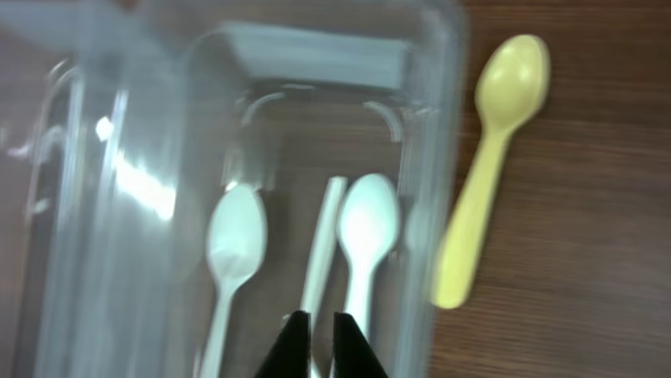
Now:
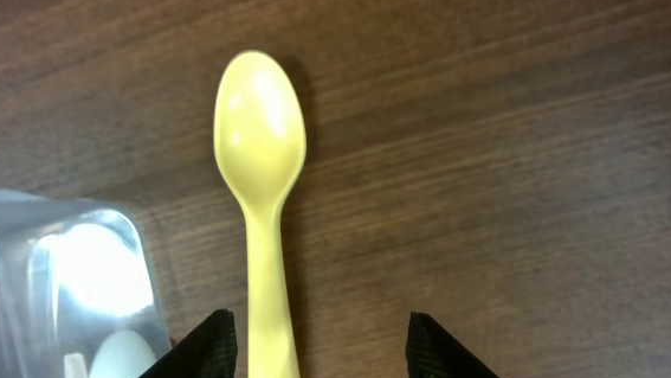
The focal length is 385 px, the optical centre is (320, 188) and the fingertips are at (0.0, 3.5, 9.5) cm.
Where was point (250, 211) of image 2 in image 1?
[492, 128]
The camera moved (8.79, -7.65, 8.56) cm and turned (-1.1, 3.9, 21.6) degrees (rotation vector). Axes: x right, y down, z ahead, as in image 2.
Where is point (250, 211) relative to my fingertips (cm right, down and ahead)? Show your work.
Match in image 1: (492, 128)
Lens distortion: small
Corrected for the turn = (492, 128) rotated by (1.1, -3.9, -21.6) degrees = (428, 69)
Shift in x = 428 - 250 = 178 px
Pixels from centre = 428 - 320 = 108 px
Depth = (focal length * move right - pixels from centre * move ahead) / shift = (385 * 8.79 - 108 * 8.56) / 178 = (3384.15 - 924.48) / 178 = 2459.67 / 178 = 13.8 cm
Right of the camera = (x - centre x) * depth / focal length = (250 - 320) * 13.8 / 385 = -2.5 cm
Down from the camera = (y - centre y) * depth / focal length = (211 - 188) * 13.8 / 385 = 0.8 cm
Offset = (right, down, depth) - fingertips = (-2.5, 0.8, 13.8) - (0.0, 3.5, 9.5) = (-2.5, -2.7, 4.3) cm
Between the fingers? no
